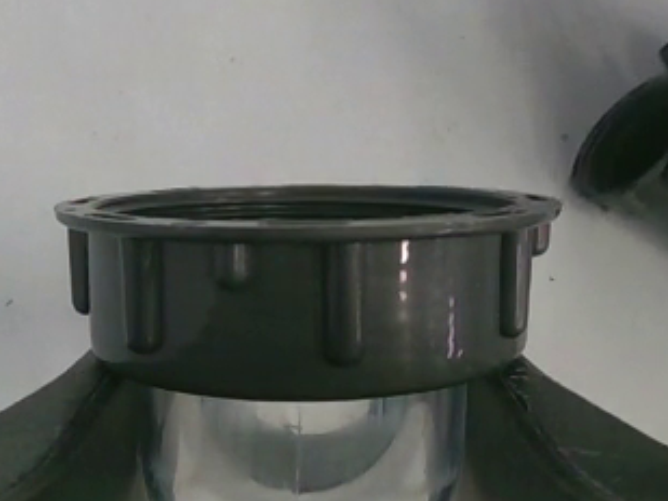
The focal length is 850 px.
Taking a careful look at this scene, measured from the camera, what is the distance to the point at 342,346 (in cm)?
9.9

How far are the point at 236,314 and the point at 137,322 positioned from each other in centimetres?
1.4

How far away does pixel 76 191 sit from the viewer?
1.018ft

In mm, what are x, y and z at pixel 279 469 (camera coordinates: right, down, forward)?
(-7, 28, 109)

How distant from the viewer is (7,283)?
0.294 m

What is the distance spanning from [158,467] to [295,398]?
0.096 ft

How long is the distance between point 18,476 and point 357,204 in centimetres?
8.0

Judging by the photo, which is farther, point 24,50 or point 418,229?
point 24,50

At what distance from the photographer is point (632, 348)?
0.383 meters

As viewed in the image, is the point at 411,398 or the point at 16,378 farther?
the point at 16,378

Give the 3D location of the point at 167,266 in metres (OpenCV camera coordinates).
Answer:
(-0.020, 0.002, 0.100)

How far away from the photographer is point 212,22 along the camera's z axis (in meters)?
0.347

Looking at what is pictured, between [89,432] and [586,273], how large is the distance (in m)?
0.322

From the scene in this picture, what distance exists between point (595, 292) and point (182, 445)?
303 millimetres

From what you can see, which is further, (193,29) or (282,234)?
(193,29)

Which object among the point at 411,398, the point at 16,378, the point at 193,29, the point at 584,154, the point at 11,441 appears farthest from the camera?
the point at 584,154

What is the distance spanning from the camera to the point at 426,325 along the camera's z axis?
10.3cm

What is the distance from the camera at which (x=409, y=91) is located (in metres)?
0.373

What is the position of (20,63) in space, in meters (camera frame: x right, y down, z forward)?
(-0.119, -0.071, 0.314)

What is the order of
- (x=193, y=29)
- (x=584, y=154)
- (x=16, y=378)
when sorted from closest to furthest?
(x=16, y=378), (x=193, y=29), (x=584, y=154)

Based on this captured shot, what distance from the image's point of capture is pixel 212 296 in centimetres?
9.9

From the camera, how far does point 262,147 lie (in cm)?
34.2

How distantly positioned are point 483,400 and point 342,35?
278mm
